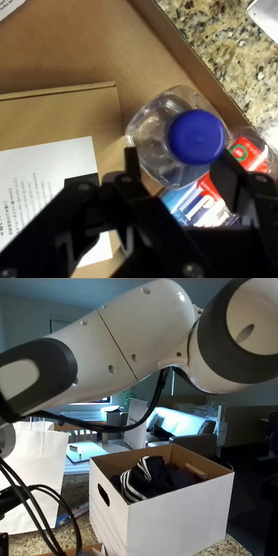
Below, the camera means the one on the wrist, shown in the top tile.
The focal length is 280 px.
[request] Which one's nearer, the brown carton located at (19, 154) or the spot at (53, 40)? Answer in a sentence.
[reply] The brown carton located at (19, 154) is the nearer one.
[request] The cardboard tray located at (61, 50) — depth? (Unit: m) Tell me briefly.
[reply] 0.319 metres.
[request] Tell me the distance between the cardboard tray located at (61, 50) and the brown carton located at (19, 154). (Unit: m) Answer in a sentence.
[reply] I get 0.128 metres.
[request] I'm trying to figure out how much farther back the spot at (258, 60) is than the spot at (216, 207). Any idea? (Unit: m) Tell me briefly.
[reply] 0.059 metres.
